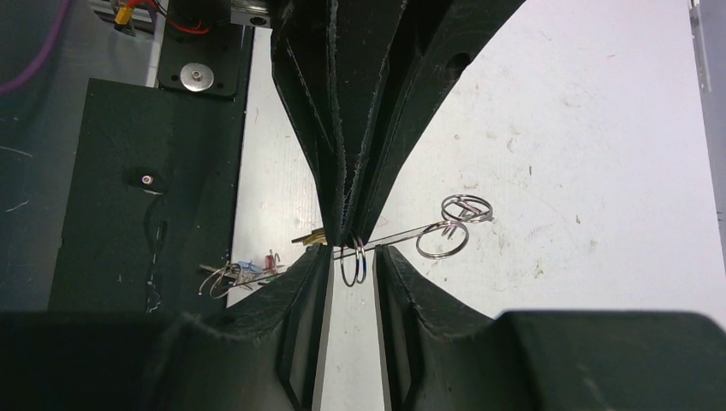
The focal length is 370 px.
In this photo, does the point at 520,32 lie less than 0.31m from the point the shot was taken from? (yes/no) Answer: no
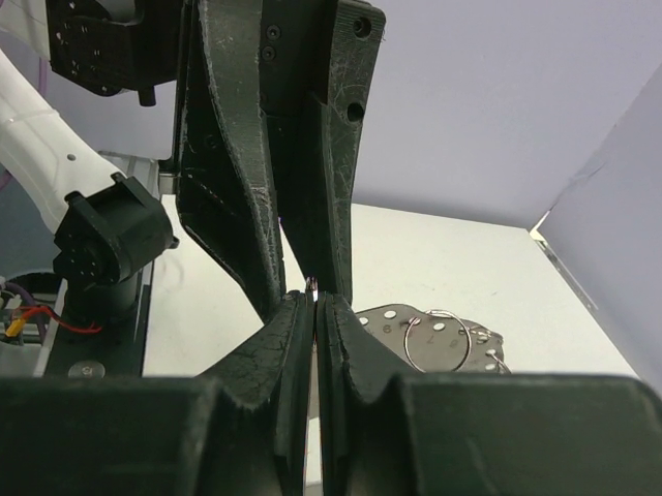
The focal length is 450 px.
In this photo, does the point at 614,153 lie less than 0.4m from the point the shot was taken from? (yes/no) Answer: no
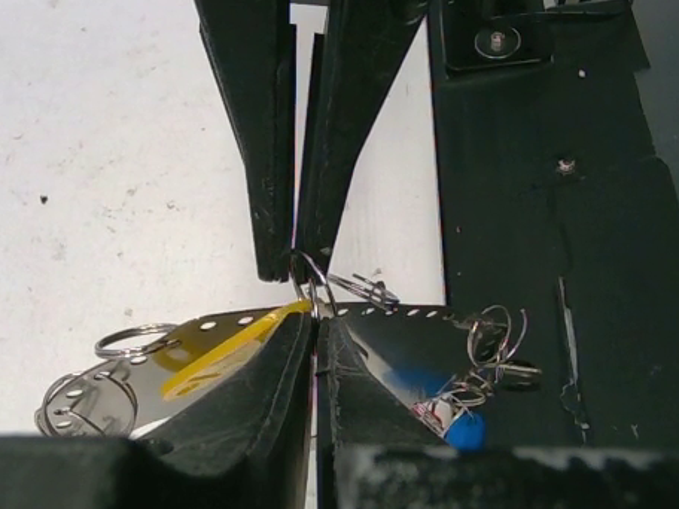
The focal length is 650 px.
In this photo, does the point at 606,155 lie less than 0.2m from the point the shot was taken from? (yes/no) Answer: no
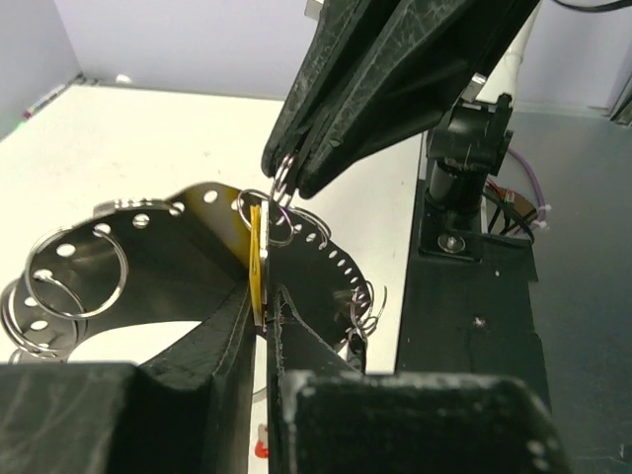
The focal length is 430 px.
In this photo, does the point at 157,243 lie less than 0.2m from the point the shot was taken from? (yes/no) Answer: yes
